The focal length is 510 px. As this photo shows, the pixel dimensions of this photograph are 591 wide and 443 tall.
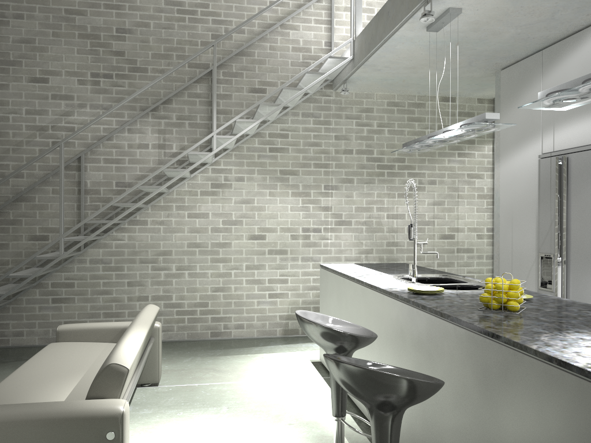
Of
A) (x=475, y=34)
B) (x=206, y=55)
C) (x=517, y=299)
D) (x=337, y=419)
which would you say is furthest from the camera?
(x=206, y=55)

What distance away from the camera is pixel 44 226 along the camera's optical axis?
5691 millimetres

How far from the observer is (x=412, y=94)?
6431 millimetres

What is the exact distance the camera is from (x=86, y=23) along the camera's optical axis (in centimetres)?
576

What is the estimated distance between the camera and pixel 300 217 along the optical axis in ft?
20.3

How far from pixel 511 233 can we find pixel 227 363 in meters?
3.12

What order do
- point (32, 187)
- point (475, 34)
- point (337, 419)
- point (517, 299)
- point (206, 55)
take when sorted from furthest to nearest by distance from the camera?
1. point (206, 55)
2. point (32, 187)
3. point (475, 34)
4. point (337, 419)
5. point (517, 299)

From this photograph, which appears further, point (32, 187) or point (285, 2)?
point (285, 2)

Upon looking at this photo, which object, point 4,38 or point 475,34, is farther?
point 4,38

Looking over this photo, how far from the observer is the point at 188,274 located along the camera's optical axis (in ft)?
19.6

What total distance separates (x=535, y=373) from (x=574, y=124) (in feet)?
10.5

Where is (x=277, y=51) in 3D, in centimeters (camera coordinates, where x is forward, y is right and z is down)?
(613, -22, -204)

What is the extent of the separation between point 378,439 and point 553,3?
3375 millimetres

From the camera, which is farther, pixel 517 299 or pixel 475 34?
pixel 475 34

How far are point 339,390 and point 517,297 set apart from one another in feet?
3.37

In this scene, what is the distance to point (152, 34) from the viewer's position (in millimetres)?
5882

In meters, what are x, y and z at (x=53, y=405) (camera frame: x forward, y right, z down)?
(2.42, -1.14, 0.87)

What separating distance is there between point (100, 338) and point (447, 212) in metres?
4.36

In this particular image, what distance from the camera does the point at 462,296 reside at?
2.98 meters

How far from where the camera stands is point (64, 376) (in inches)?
129

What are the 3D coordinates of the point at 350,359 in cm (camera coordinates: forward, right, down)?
(211, 23, 57)

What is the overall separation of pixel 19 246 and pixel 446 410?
16.4ft

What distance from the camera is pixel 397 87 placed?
20.0 feet
